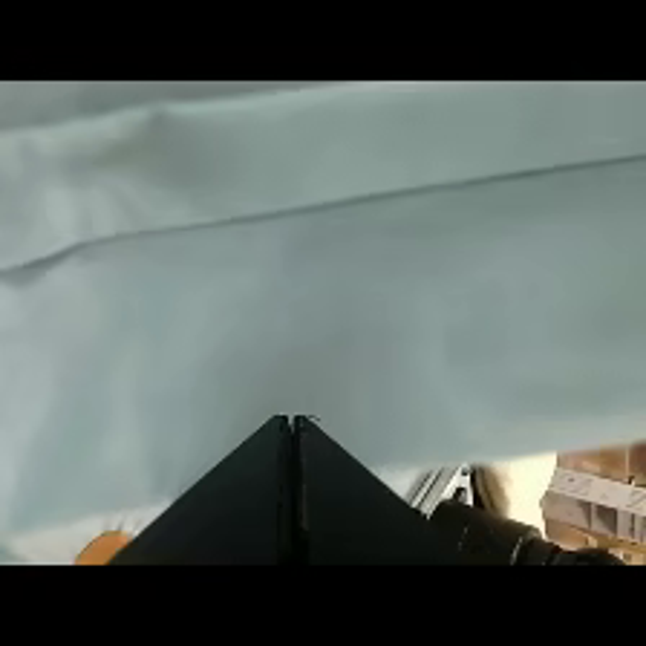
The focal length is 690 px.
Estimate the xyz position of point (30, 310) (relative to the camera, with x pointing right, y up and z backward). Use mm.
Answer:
(-97, 9, -248)

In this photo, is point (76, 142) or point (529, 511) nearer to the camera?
point (76, 142)

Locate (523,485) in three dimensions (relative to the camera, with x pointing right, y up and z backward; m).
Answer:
(0.190, -0.130, -0.591)

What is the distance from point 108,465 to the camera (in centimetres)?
28.2

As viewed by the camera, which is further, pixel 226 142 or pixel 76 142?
pixel 226 142

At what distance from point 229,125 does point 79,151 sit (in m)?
0.082

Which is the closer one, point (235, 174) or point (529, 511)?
point (235, 174)

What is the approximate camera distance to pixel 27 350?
24.8 centimetres

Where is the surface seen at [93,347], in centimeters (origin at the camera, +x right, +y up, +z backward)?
(-8.1, -0.5, -27.1)

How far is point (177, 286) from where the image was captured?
0.301 m

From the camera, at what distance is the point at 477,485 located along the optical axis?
0.590m

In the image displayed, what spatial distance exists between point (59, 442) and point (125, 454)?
0.108 ft

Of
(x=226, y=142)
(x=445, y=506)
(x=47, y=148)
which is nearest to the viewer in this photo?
(x=47, y=148)

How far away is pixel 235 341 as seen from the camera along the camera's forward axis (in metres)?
0.330

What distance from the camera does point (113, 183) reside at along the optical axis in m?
0.269

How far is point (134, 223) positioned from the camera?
28.0cm

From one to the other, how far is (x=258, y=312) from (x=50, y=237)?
0.382 ft

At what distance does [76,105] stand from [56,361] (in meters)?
0.095

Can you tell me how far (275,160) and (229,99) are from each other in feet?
0.135

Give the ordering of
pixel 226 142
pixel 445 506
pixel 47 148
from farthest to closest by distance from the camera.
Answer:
pixel 445 506, pixel 226 142, pixel 47 148

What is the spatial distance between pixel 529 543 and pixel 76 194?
403mm

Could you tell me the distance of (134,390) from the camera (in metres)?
0.289

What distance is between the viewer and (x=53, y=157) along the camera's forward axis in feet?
0.814
